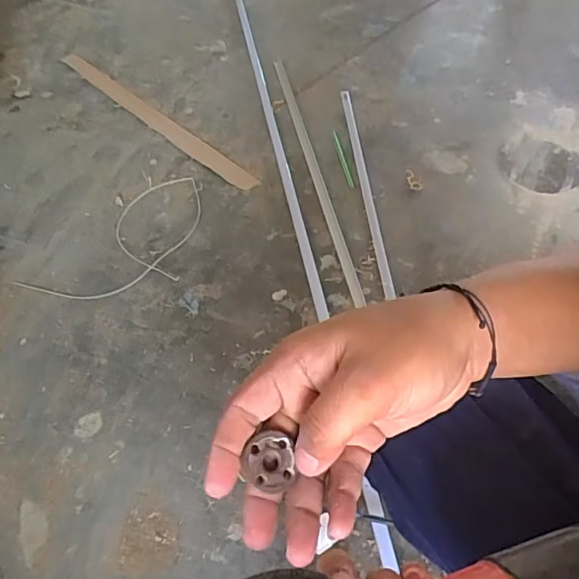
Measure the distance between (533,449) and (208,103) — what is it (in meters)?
1.023

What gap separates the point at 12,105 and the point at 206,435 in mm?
935

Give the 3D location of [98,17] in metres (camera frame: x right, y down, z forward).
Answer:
(-0.517, -0.737, 1.460)

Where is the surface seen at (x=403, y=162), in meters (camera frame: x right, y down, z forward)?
(0.223, -0.248, 1.057)

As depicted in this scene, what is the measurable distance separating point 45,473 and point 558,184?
3.194 feet

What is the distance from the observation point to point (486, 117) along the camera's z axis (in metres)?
1.161

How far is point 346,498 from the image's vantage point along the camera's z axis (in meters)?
0.254

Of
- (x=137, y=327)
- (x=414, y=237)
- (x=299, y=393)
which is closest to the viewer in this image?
(x=299, y=393)

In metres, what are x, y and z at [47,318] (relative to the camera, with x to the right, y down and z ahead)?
(-0.385, 0.047, 0.852)

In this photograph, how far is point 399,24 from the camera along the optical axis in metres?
1.392

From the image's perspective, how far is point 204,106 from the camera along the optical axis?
119.4cm

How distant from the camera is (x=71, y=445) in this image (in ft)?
2.374

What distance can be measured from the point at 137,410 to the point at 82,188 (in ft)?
1.656

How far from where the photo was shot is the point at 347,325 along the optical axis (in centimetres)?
25.1

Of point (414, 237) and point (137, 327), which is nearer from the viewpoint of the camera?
point (137, 327)

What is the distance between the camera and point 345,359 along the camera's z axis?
24.3cm

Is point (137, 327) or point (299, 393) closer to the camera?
point (299, 393)

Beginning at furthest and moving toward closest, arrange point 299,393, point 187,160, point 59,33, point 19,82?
point 59,33 → point 19,82 → point 187,160 → point 299,393

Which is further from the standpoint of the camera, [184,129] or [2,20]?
[2,20]

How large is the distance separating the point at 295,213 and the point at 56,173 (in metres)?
0.498

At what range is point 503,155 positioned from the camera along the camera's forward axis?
1.057 meters

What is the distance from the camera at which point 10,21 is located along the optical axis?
1438 millimetres

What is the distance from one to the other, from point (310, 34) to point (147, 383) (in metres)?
1.045
